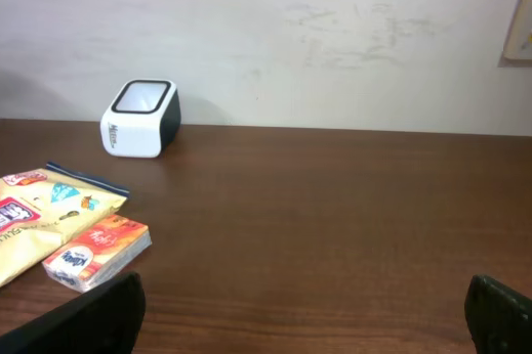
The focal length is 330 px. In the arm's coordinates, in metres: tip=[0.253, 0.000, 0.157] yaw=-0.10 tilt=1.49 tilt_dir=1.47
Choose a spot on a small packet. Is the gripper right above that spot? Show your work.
Small packet: pixel (93, 257)
Spot straight below the gripper: below the image
Error right in the image ≈ -0.182 m
Error up in the image ≈ 0.147 m
Image right, in the arm's axes = (cos(yaw), sin(yaw)) = (cos(-0.10), sin(-0.10)) = (0.995, -0.100)
Image up, in the arm's axes = (-sin(yaw), cos(yaw)) = (0.100, 0.995)
Move = error right * image right + error up * image up = -0.182 * (0.995, -0.100) + 0.147 * (0.100, 0.995) = (-0.166, 0.164) m
New position = tip + move = (0.253, 0.000) + (-0.166, 0.164) = (0.087, 0.164) m
Distance to move = sqrt((-0.166)^2 + 0.164^2) = 0.233 m
Lined up (within 0.02 m)? 0.233 >= 0.02, so no
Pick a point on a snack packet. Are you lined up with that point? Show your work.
Snack packet: pixel (43, 204)
Spot straight below the gripper: below the image
Error right in the image ≈ -0.280 m
Error up in the image ≈ 0.225 m
Image right, in the arm's axes = (cos(yaw), sin(yaw)) = (cos(-0.10), sin(-0.10)) = (0.995, -0.100)
Image up, in the arm's axes = (-sin(yaw), cos(yaw)) = (0.100, 0.995)
Move = error right * image right + error up * image up = -0.280 * (0.995, -0.100) + 0.225 * (0.100, 0.995) = (-0.256, 0.252) m
New position = tip + move = (0.253, 0.000) + (-0.256, 0.252) = (-0.003, 0.252) m
Distance to move = sqrt((-0.256)^2 + 0.252^2) = 0.359 m
Lined up (within 0.02 m)? 0.359 >= 0.02, so no
